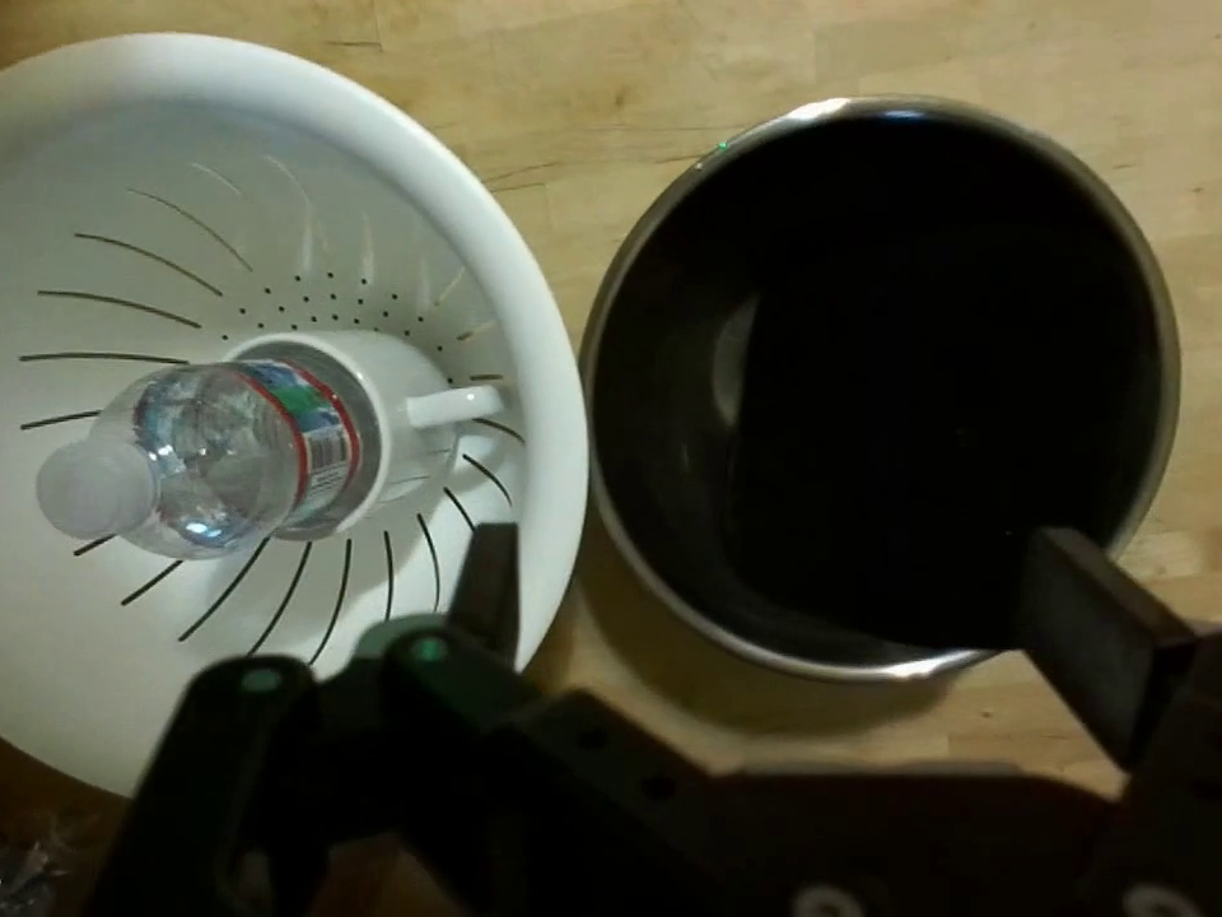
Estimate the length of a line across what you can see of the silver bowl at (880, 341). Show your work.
Real span ~ 21.4 cm
Edges: (648, 586), (1101, 182)
Span in the image = sqrt((1101 - 648)**2 + (586 - 182)**2) = 607 px
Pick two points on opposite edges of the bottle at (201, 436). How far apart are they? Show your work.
Real span ~ 6.2 cm
Edges: (187, 365), (225, 553)
Span in the image = sqrt((225 - 187)**2 + (553 - 365)**2) = 192 px
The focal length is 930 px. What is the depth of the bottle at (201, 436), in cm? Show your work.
Depth = focal length * real span / span in the image = 930 * 6.2 / 192 = 30.0 cm
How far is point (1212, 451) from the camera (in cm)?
44.9
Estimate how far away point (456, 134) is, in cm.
44.2
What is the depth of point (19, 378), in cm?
38.2
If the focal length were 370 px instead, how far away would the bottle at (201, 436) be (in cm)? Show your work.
Depth = focal length * real span / span in the image = 370 * 6.2 / 192 = 11.9 cm
